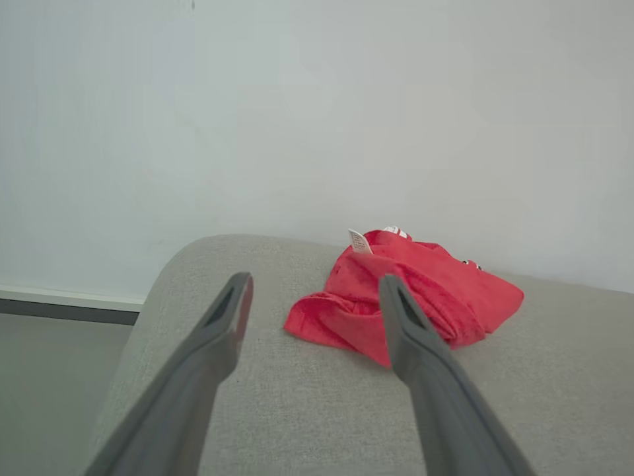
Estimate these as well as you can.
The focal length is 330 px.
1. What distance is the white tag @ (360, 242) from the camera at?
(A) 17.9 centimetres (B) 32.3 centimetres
(B)
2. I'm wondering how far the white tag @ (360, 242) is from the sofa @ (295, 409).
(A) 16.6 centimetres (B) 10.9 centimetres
(A)
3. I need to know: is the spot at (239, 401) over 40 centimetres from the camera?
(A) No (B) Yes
(A)
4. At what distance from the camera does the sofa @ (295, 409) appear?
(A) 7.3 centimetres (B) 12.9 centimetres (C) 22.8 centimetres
(C)
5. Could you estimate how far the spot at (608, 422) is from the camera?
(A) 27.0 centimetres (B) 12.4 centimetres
(A)
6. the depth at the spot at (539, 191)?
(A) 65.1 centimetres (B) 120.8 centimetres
(A)
